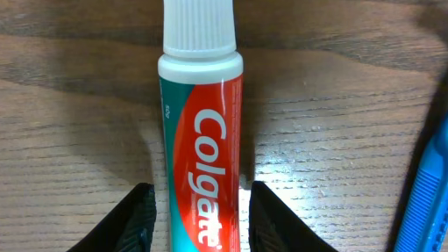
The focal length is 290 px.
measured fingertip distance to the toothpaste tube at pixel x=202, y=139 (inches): 1.1
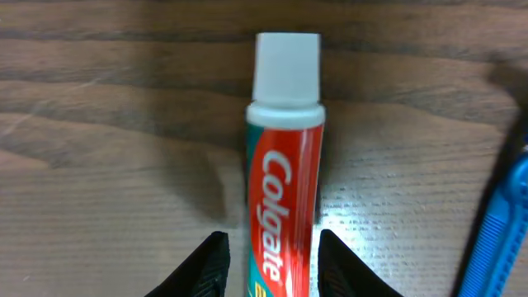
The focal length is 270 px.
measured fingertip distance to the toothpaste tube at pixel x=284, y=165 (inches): 1.4
